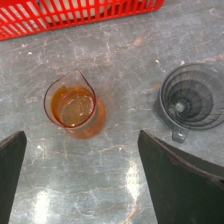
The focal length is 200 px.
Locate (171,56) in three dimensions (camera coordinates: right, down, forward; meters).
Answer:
(0.114, -0.110, 0.414)

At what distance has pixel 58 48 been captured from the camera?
419 mm

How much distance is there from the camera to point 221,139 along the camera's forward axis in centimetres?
38.5

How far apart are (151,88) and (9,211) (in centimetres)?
33.8

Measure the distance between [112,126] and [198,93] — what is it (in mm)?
160

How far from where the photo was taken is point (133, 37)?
16.61 inches

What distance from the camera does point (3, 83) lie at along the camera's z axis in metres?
0.405

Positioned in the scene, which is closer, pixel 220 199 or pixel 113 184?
pixel 220 199

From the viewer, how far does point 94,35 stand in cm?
42.3

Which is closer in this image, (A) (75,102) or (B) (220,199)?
(B) (220,199)

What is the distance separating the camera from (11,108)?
39.5 cm

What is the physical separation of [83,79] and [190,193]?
0.221 meters

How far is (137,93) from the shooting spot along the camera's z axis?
401 millimetres

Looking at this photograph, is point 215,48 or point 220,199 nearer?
point 220,199

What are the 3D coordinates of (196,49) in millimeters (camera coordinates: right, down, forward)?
(163, -123, 417)

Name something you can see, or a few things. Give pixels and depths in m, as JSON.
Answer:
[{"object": "dark smoky cup", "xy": [197, 96], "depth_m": 0.367}]

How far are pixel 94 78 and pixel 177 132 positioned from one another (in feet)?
0.609

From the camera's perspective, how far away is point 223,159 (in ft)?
1.243
